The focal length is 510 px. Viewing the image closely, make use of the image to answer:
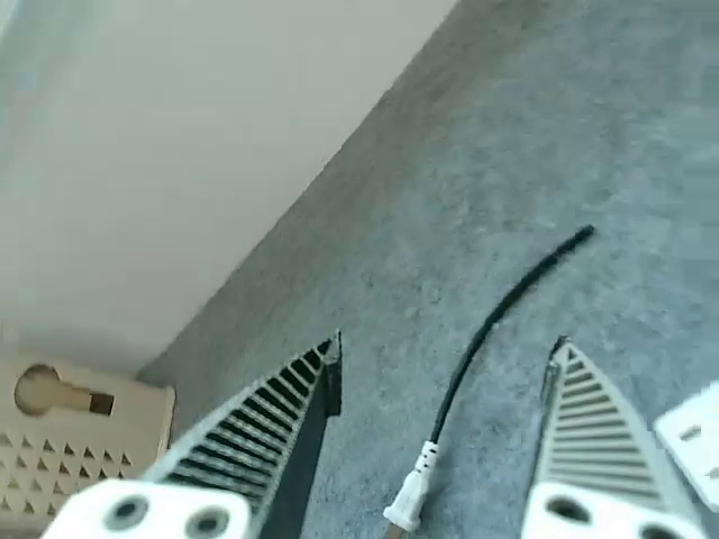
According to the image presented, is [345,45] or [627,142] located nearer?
[627,142]

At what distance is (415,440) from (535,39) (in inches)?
9.23

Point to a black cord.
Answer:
(506, 303)

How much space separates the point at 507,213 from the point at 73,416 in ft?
1.274

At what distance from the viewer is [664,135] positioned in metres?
0.215

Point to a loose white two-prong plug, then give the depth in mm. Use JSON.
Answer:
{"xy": [408, 499], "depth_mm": 235}

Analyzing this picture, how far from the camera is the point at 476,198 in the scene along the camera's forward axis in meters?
0.281

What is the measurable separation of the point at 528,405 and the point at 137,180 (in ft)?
1.244

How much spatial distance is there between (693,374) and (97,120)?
42.8 cm

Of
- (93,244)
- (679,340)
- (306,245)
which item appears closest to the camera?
(679,340)

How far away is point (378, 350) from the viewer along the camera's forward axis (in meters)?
0.290

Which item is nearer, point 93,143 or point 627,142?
point 627,142

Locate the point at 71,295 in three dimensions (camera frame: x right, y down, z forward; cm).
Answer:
(-29.6, 2.6, 52.3)

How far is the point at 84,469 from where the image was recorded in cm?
41.0

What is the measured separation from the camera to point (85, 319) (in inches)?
21.60

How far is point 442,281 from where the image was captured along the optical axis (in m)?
0.276

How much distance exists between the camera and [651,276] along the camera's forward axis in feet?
0.645

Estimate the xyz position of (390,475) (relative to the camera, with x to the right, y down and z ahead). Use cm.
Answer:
(1.5, 10.0, 24.9)

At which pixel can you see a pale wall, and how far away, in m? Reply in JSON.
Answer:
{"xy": [169, 135], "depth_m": 0.424}

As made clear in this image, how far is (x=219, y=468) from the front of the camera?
84 mm
